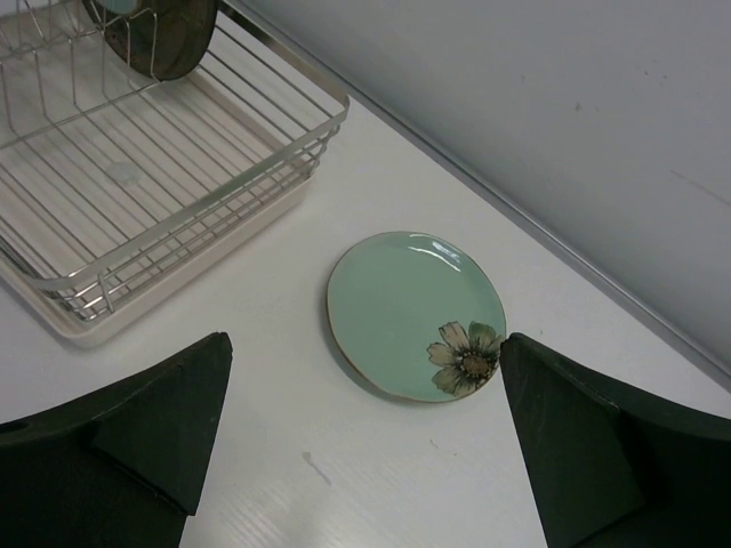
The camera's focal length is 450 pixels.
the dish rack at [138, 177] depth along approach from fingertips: 30.4 centimetres
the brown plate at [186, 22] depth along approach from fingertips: 38.8 centimetres
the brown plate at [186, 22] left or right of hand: left
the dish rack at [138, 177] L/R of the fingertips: left
